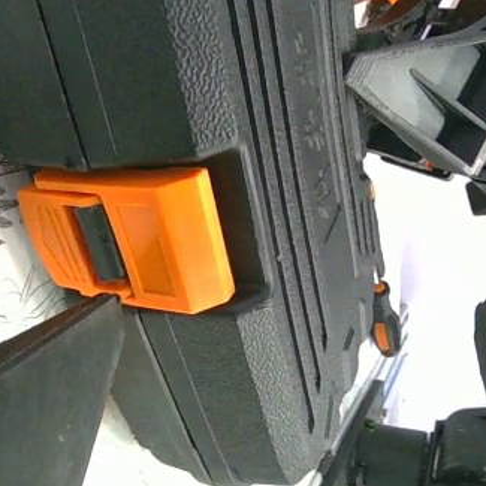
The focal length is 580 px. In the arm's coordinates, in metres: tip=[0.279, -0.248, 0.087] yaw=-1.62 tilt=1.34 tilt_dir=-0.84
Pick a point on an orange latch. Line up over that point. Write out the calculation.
Orange latch: pixel (162, 222)
Spot straight below the gripper: (224, 299)
Offset right in the picture ≈ -0.018 m
Offset up in the picture ≈ 0.022 m
Picture right, in the arm's axes = (cos(yaw), sin(yaw)) = (cos(-1.62), sin(-1.62)) = (-0.049, -0.999)
Picture up, in the arm's axes = (-sin(yaw), cos(yaw)) = (0.999, -0.049)
Move = offset right × picture right + offset up × picture up = -0.018 × (-0.049, -0.999) + 0.022 × (0.999, -0.049) = (0.023, 0.017) m
Goal = tip + move = (0.279, -0.248) + (0.023, 0.017) = (0.302, -0.231) m
Length of the move = √(0.023² + 0.017²) = 0.029 m
Lined up to begin with (within 0.02 m)? 0.029 ≥ 0.02, so no
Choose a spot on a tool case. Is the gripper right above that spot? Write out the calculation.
Tool case: pixel (151, 17)
Spot straight below the gripper: (224, 299)
Offset right in the picture ≈ -0.028 m
Offset up in the picture ≈ 0.067 m
Picture right, in the arm's axes = (cos(yaw), sin(yaw)) = (cos(-1.62), sin(-1.62)) = (-0.049, -0.999)
Picture up, in the arm's axes = (-sin(yaw), cos(yaw)) = (0.999, -0.049)
Move = offset right × picture right + offset up × picture up = -0.028 × (-0.049, -0.999) + 0.067 × (0.999, -0.049) = (0.068, 0.025) m
Goal = tip + move = (0.279, -0.248) + (0.068, 0.025) = (0.347, -0.223) m
Length of the move = √(0.068² + 0.025²) = 0.072 m
Lined up (within 0.02 m)? 0.072 ≥ 0.02, so no
